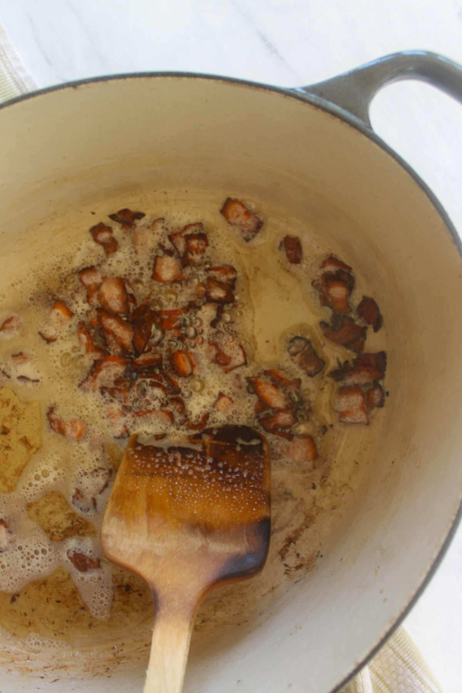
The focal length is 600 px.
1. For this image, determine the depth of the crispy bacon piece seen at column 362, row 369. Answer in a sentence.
Its depth is about 0.250 m.
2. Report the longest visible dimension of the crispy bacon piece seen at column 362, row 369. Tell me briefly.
0.024 m.
